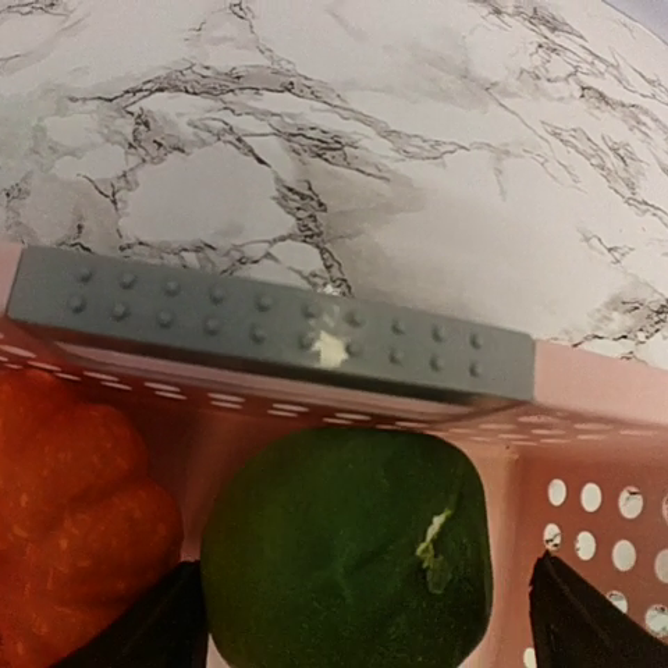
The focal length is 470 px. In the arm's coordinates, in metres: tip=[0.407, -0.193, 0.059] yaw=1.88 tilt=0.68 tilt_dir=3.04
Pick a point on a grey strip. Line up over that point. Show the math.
Grey strip: at (260, 327)
Going straight down, the gripper lands at: (369, 588)
Offset right in the image ≈ -0.026 m
Offset up in the image ≈ 0.048 m
Image right, in the arm's axes = (cos(yaw), sin(yaw)) = (cos(1.88), sin(1.88)) = (-0.304, 0.953)
Image up, in the arm's axes = (-sin(yaw), cos(yaw)) = (-0.953, -0.304)
Move = offset right * image right + offset up * image up = -0.026 * (-0.304, 0.953) + 0.048 * (-0.953, -0.304) = (-0.038, -0.039) m
Goal = tip + move = (0.407, -0.193) + (-0.038, -0.039) = (0.369, -0.232) m
Length of the move = sqrt((-0.038)^2 + (-0.039)^2) = 0.054 m
Lined up before moving (within 0.02 m)? 0.054 >= 0.02, so no
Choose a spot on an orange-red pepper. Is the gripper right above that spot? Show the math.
Orange-red pepper: at (38, 507)
Going straight down, the gripper lands at: (369, 588)
Offset right in the image ≈ -0.068 m
Offset up in the image ≈ 0.018 m
Image right, in the arm's axes = (cos(yaw), sin(yaw)) = (cos(1.88), sin(1.88)) = (-0.304, 0.953)
Image up, in the arm's axes = (-sin(yaw), cos(yaw)) = (-0.953, -0.304)
Move = offset right * image right + offset up * image up = -0.068 * (-0.304, 0.953) + 0.018 * (-0.953, -0.304) = (0.004, -0.070) m
Goal = tip + move = (0.407, -0.193) + (0.004, -0.070) = (0.411, -0.263) m
Length of the move = sqrt(0.004^2 + (-0.070)^2) = 0.070 m
Lined up (within 0.02 m)? 0.070 >= 0.02, so no
